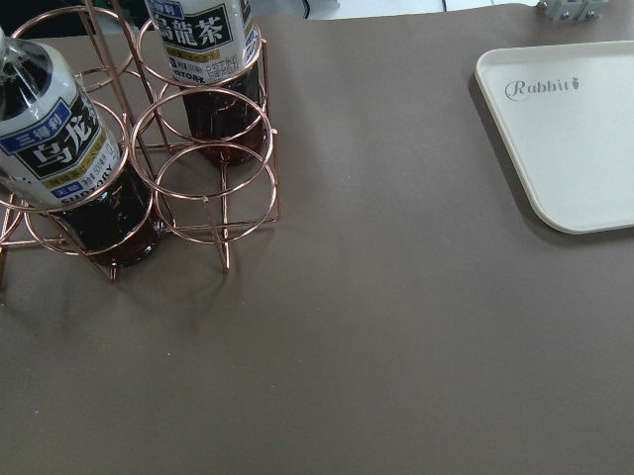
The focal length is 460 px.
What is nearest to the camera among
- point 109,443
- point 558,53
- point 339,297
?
point 109,443

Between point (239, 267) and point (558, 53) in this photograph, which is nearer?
point (239, 267)

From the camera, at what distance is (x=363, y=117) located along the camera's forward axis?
0.45 m

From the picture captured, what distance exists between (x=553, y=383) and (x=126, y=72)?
0.47 meters

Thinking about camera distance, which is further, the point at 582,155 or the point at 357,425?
the point at 582,155

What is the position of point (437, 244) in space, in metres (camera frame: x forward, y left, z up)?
(0.391, -0.102, -0.004)

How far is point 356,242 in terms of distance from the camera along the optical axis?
1.269 ft

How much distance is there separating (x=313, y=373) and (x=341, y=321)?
4.5 cm

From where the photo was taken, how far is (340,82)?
46.8 cm

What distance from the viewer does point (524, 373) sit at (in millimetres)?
346

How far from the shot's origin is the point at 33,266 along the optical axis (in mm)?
359

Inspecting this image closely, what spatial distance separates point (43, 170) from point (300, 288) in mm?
197

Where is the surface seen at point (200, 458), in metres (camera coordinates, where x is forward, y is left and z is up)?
(0.306, 0.078, -0.146)

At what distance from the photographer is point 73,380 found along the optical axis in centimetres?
32.3

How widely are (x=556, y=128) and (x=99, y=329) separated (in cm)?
45.1

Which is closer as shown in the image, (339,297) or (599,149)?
(339,297)

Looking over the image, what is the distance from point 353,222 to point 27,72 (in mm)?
256

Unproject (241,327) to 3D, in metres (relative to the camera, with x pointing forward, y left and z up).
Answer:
(0.348, 0.058, -0.066)

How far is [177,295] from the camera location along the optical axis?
35.6 cm

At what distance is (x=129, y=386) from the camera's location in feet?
1.06

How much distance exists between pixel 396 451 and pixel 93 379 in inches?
8.56

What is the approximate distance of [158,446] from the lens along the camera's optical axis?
1.010 feet

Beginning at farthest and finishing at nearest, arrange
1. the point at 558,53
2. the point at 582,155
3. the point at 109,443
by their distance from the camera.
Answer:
the point at 558,53, the point at 582,155, the point at 109,443
